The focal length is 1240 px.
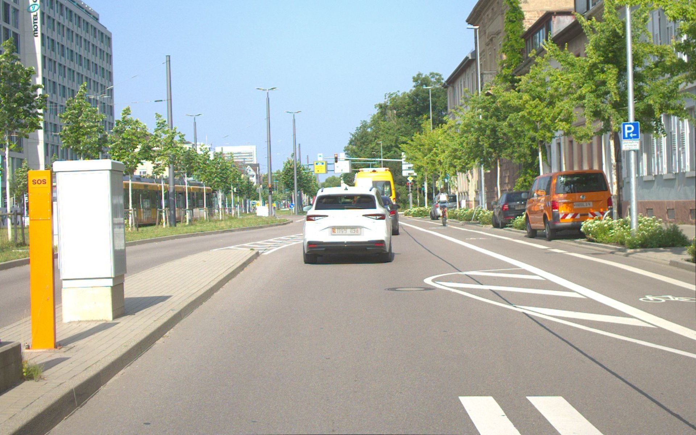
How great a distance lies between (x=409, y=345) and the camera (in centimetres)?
1268

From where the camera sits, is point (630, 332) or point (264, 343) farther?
point (630, 332)

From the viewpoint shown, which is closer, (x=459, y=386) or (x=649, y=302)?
(x=459, y=386)

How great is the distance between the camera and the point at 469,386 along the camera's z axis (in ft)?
33.1

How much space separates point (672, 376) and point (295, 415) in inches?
142

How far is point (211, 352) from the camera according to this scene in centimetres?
1220

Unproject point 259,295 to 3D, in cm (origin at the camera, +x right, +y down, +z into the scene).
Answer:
(-130, 123, 1862)

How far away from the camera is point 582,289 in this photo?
19391 millimetres

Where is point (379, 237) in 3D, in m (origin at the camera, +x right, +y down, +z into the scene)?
(0.67, 0.49, 24.62)

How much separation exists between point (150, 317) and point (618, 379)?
6145 millimetres

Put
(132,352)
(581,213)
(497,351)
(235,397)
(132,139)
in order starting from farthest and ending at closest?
(132,139)
(581,213)
(497,351)
(132,352)
(235,397)

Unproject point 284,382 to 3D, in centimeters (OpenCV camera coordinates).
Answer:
(-51, 138, 1020)

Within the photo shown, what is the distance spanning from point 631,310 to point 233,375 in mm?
7184

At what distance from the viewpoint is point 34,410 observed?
8.07m

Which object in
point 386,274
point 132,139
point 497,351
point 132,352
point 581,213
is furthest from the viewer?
point 132,139

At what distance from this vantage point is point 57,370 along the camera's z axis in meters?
9.97

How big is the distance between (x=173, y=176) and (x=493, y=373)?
56098 mm

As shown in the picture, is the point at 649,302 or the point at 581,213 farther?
the point at 581,213

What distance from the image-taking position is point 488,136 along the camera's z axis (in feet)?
185

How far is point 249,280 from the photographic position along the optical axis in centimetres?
2194

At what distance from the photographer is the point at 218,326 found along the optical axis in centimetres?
1450

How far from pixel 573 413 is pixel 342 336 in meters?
4.93

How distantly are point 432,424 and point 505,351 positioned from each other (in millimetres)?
3851
